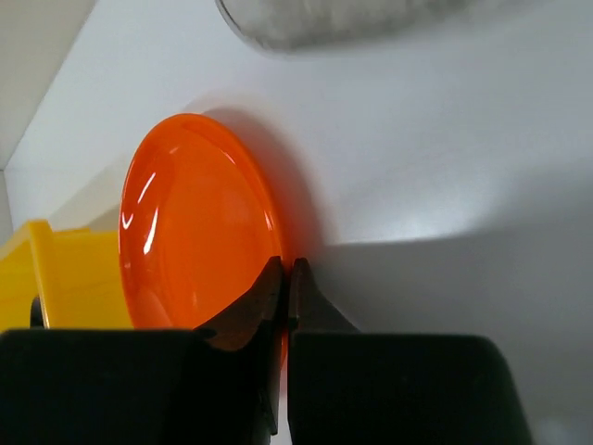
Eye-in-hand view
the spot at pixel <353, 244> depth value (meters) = 0.129
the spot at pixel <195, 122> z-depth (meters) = 0.165
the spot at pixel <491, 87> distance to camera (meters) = 0.093
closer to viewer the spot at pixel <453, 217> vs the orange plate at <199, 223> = spot at pixel <453, 217>
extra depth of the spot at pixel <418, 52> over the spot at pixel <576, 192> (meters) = 0.021
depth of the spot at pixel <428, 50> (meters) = 0.103
